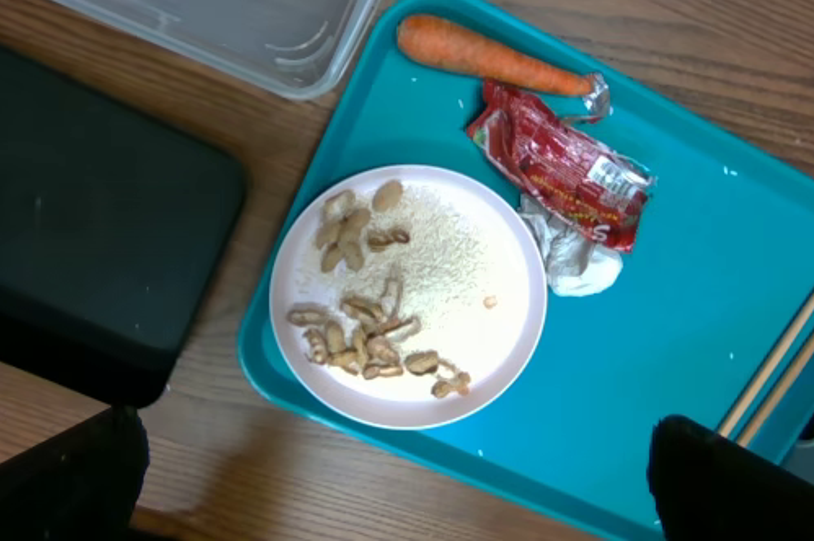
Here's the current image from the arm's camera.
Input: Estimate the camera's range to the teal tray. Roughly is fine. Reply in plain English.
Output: Seen from the camera, the teal tray lies at a depth of 39 centimeters.
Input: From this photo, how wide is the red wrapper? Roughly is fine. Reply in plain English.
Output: The red wrapper is approximately 5 centimeters in width.
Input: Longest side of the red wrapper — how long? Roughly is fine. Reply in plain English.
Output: The span of the red wrapper along its longest direction is 12 centimeters.
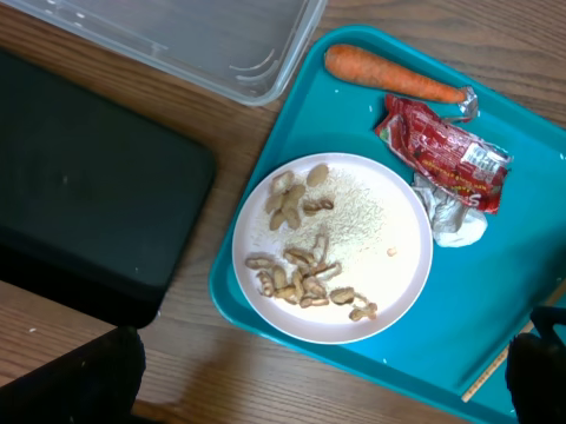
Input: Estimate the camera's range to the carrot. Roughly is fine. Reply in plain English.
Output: Seen from the camera, the carrot lies at a depth of 32 centimeters.
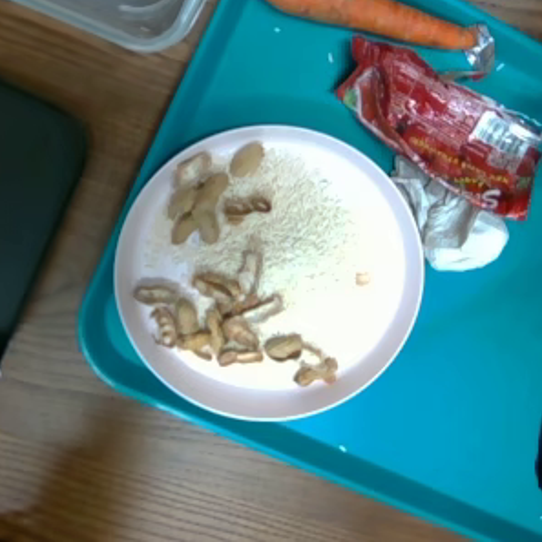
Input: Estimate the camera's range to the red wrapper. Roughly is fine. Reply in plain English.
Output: Seen from the camera, the red wrapper lies at a depth of 35 centimeters.
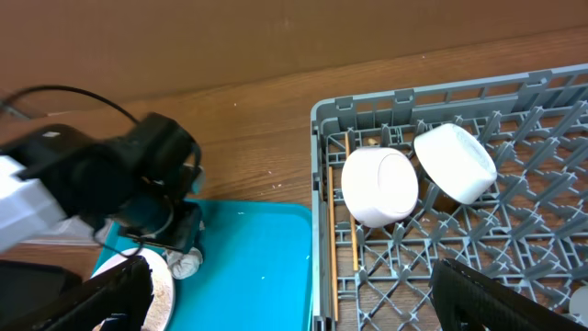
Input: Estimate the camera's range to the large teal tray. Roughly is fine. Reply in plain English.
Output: Seen from the camera, the large teal tray lies at a depth of 48 centimeters.
